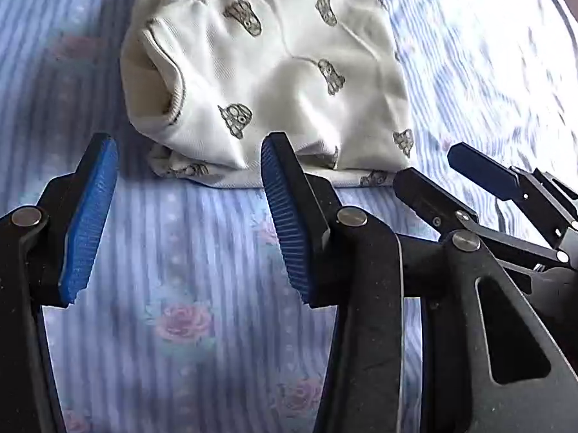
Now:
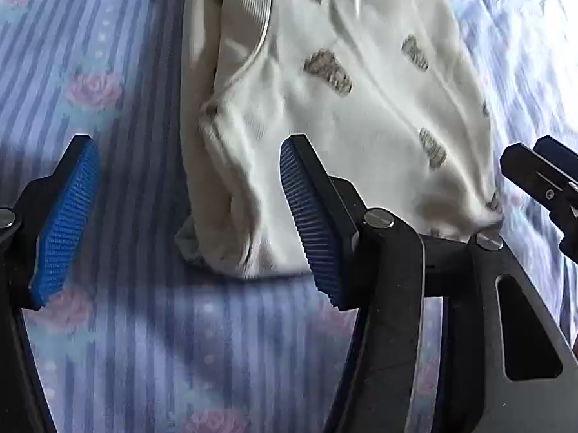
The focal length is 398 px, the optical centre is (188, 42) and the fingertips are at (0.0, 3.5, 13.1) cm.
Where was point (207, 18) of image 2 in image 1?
out of view
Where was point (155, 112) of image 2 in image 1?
[123, 64]
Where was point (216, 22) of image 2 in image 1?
out of view
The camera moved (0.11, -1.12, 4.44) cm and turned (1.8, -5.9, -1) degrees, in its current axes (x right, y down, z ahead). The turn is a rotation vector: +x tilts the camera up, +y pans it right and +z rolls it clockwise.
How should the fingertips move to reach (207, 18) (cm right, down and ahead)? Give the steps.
In image 1: out of view, so can't triangulate
Depth by eye ≈ 18.4 cm
Right of the camera = (x - centre x) · depth / focal length = (207 - 188) · 18.4 / 398 = 0.9 cm
Down from the camera = (y - centre y) · depth / focal length = (18 - 42) · 18.4 / 398 = -1.1 cm
From the fingertips = (right, down, depth) - fingertips = (0.9, -1.1, 18.4) - (0.0, 3.5, 13.1) = (0.9, -4.6, 5.3) cm
Would the fingertips close on that exact spot? no
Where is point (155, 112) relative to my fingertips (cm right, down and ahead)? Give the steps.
In image 1: (123, 64)
Lens distortion: small
With the camera's turn undone = (123, 64) rotated by (-1.8, 5.9, 1) degrees = (164, 75)
Parallax in y = 75 - 112 = -37 px
Pixels from centre = 75 - 42 = 33 px
Depth = (focal length · move down - pixels from centre · move ahead) / parallax = (398 · (-1.12) - 33 · 4.44) / (-37) = (-445.76 - 146.52) / (-37) = -592.28 / (-37) = 16.0 cm
Right of the camera = (x - centre x) · depth / focal length = (155 - 188) · 16.0 / 398 = -1.3 cm
Down from the camera = (y - centre y) · depth / focal length = (112 - 42) · 16.0 / 398 = 2.8 cm
From the fingertips = (right, down, depth) - fingertips = (-1.3, 2.8, 16.0) - (0.0, 3.5, 13.1) = (-1.3, -0.7, 2.9) cm
Would the fingertips close on that exact spot? no
